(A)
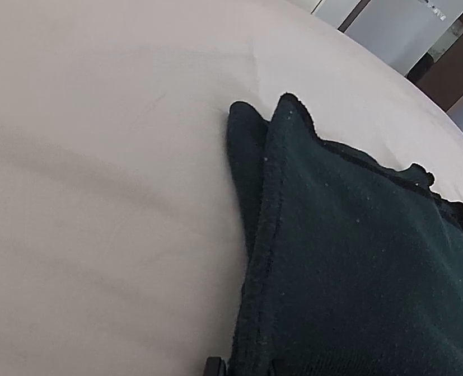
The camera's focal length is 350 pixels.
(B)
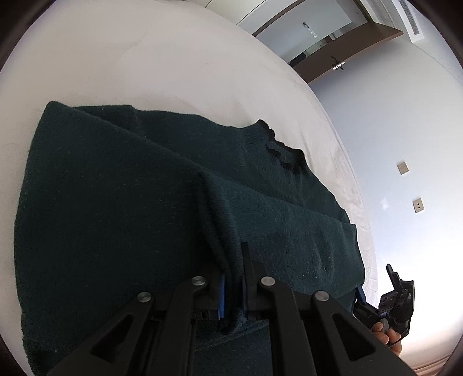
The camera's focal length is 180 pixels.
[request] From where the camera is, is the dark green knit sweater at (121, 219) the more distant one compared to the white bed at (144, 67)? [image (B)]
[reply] No
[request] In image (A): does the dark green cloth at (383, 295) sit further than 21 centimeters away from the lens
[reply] No
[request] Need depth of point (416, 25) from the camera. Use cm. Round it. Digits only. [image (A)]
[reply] 292
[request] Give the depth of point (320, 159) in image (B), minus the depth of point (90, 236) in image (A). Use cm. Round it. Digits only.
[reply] 25
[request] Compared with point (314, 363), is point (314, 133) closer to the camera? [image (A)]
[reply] No
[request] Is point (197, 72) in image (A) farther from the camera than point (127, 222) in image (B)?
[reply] Yes
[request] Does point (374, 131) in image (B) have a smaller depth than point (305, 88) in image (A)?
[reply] No
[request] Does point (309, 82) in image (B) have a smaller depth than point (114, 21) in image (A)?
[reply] No
